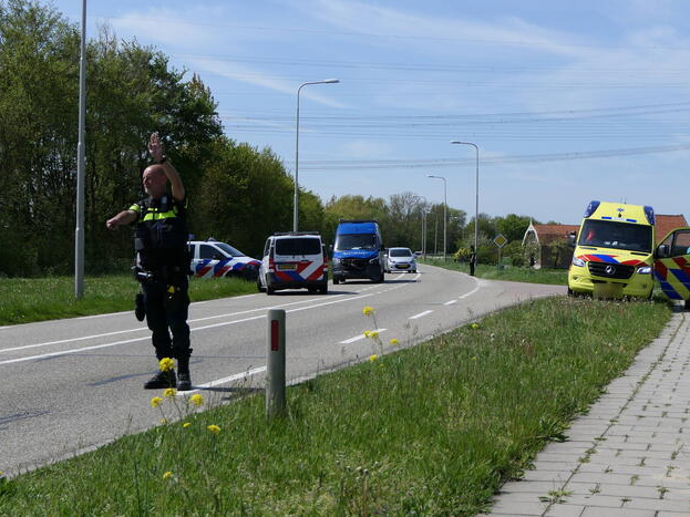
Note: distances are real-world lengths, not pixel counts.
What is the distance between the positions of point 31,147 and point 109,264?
6.09 meters

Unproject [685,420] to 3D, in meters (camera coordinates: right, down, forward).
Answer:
(2.52, 1.20, 6.53)

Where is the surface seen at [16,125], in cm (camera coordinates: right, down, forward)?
(-1336, -540, 3568)

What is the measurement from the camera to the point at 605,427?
6185 millimetres

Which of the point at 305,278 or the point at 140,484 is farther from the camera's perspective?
the point at 305,278

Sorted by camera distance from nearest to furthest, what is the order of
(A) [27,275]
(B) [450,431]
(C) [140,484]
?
1. (C) [140,484]
2. (B) [450,431]
3. (A) [27,275]

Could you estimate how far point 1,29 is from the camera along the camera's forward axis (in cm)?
3936

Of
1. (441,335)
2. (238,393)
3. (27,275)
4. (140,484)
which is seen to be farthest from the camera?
(27,275)

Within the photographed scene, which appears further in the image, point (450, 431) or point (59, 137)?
point (59, 137)

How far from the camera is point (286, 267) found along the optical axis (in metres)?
26.3

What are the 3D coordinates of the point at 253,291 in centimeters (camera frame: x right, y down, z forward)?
(-294, 106, 2814)

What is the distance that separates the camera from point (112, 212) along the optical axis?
46657mm

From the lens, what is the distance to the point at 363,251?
120ft

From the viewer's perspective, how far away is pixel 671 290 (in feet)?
71.1

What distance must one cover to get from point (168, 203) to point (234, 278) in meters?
22.4

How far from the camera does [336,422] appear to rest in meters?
5.64

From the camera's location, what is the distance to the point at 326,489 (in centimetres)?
416

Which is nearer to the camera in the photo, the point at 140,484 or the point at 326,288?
the point at 140,484

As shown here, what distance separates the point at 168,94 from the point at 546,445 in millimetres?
50161

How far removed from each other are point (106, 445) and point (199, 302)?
17.8m

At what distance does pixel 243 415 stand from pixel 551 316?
9320 millimetres

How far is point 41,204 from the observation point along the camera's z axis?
41.6 meters

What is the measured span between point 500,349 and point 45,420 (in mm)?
5096
